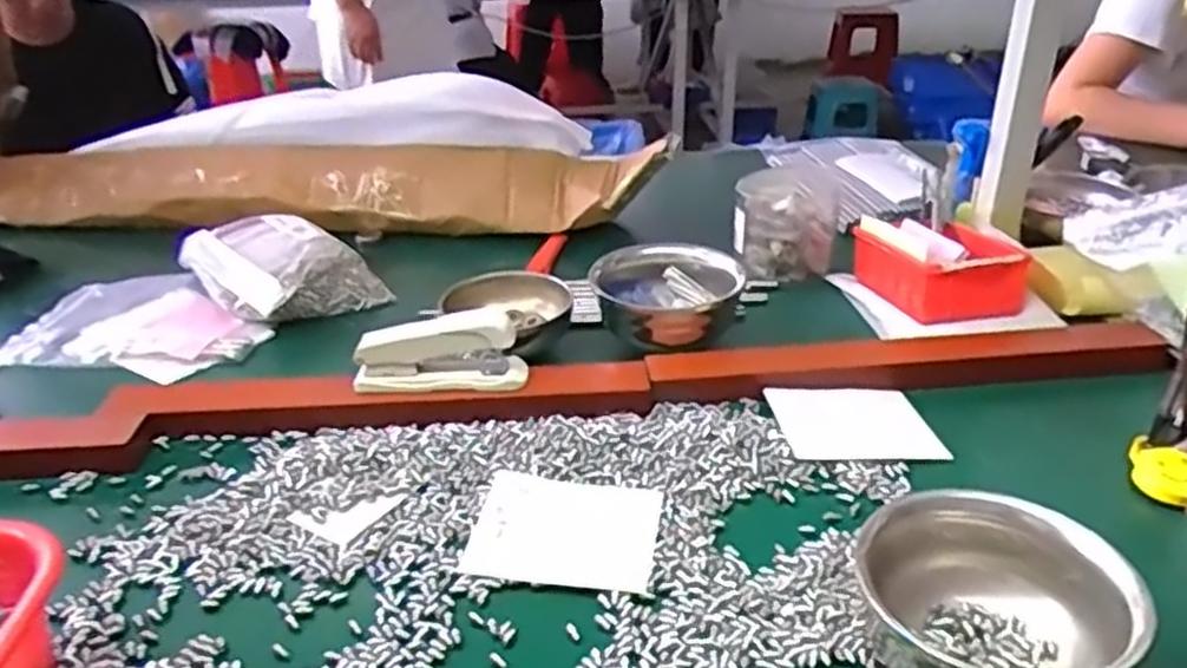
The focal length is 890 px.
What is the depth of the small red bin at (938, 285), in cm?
78.0
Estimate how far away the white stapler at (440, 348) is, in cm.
65.8
